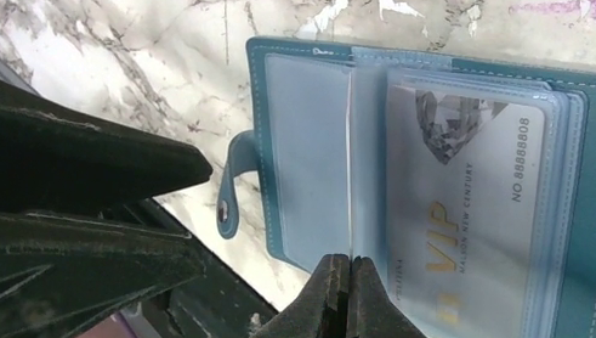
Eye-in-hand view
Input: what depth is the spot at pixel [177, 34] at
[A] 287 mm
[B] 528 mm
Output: A
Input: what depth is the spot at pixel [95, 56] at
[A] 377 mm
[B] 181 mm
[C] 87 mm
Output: A
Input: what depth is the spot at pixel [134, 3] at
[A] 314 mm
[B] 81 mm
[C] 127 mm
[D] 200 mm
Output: A
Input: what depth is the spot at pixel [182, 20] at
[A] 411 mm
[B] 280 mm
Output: B
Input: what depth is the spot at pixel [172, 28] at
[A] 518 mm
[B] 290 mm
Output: B
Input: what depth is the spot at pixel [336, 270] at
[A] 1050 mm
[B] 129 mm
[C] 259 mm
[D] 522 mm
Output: B
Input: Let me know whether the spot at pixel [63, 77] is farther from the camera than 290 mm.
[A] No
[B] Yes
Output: B
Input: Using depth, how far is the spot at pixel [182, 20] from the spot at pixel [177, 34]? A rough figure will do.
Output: 10 mm
